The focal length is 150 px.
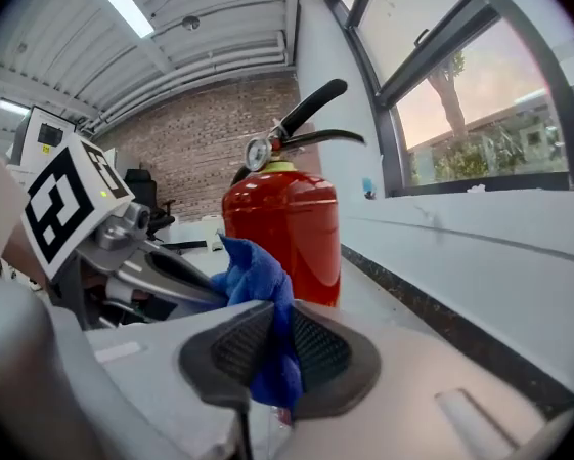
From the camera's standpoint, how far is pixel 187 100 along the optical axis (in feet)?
5.647

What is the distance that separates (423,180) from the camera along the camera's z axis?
676mm

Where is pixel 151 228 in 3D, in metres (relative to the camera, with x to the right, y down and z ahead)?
(-1.421, -0.002, 1.314)

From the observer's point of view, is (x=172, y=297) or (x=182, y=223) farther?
(x=182, y=223)

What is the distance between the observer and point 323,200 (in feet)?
0.438

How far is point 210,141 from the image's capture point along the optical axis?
184.9 centimetres

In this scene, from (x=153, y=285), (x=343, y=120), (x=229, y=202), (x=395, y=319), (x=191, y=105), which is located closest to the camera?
(x=153, y=285)

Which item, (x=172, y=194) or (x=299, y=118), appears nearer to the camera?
(x=299, y=118)

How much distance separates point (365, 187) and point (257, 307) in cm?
80.8

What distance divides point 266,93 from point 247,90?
302mm

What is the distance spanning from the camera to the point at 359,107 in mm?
807

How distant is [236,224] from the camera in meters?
0.130

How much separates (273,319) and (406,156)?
1129mm

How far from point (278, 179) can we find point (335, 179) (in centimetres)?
112.8

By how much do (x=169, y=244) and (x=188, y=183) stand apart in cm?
94.7

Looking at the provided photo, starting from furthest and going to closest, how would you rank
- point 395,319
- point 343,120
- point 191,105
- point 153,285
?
point 191,105 → point 343,120 → point 395,319 → point 153,285

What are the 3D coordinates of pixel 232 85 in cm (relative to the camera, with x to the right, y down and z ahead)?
(-80.8, -217.2, 172.4)

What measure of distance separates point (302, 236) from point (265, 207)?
0.039 metres

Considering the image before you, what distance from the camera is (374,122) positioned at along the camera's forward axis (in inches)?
31.92

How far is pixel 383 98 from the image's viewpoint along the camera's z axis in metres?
0.709

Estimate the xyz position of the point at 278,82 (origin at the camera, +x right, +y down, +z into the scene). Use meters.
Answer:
(-0.110, -2.177, 1.747)

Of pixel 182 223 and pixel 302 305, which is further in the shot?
pixel 182 223

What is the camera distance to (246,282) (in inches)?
4.18
